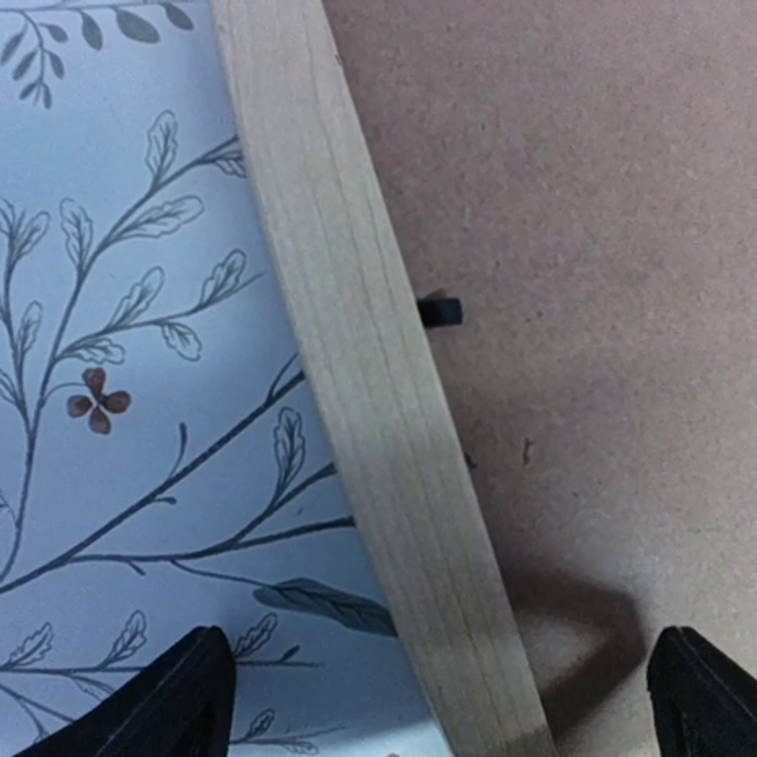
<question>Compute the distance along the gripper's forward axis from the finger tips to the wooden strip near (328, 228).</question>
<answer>About 17 mm along the axis.</answer>
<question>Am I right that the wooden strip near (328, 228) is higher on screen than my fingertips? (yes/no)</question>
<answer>Yes.</answer>
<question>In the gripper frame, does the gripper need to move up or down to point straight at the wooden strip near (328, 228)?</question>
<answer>Move up.</answer>
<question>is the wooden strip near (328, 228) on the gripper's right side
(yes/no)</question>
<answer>No.</answer>
